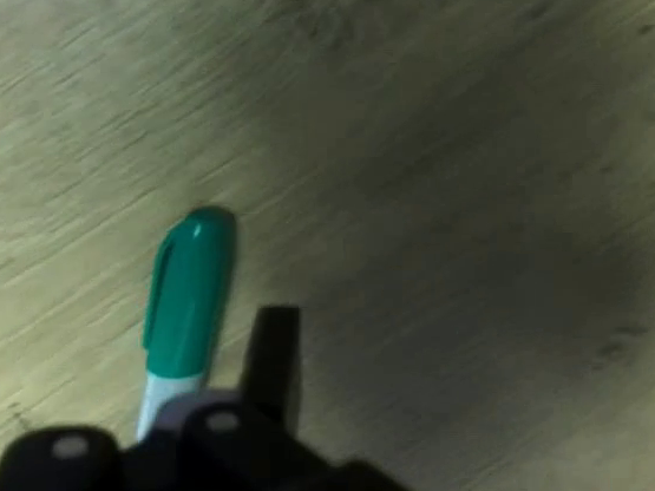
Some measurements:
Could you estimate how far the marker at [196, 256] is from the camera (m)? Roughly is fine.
Approximately 0.26 m.

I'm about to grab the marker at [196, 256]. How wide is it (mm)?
Approximately 23 mm.

